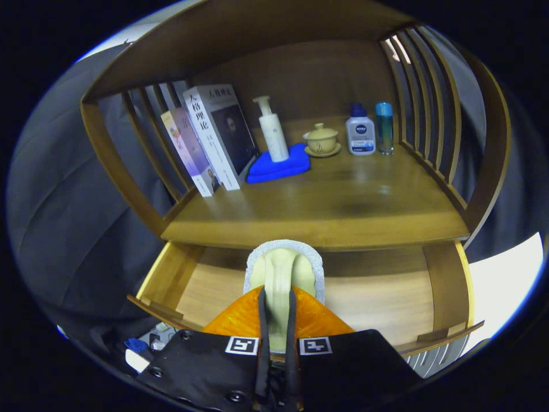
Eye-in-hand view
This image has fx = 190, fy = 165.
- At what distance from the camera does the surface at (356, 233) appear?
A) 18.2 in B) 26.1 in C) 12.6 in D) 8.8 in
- D
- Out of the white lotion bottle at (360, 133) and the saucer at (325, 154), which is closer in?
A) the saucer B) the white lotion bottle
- B
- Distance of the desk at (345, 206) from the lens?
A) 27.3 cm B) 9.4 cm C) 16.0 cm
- A
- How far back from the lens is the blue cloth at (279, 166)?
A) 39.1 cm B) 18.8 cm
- A
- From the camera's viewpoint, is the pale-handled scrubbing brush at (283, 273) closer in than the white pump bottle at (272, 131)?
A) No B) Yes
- B
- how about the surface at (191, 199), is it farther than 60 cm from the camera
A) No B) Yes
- A
